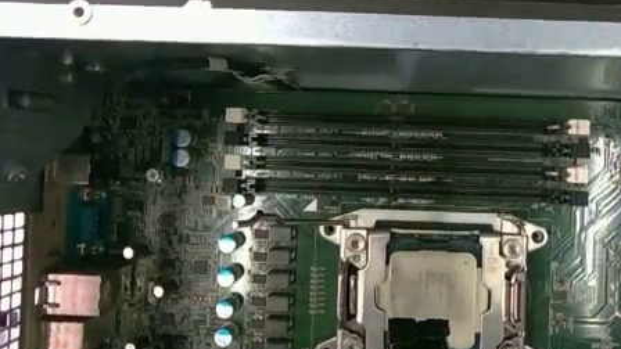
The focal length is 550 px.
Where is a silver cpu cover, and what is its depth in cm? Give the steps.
Pixel: (420, 265)
Edge pixels: (339, 289), (526, 294)
Size in the image = √((526 − 339)² + (294 − 289)²) = 187 px
Actual size ≈ 8.3 cm
Depth = focal length × actual size / size in the image = 550 × 8.3 / 187 = 24.4 cm
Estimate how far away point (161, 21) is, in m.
0.104
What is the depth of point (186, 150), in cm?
24.7
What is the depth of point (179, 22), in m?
0.104
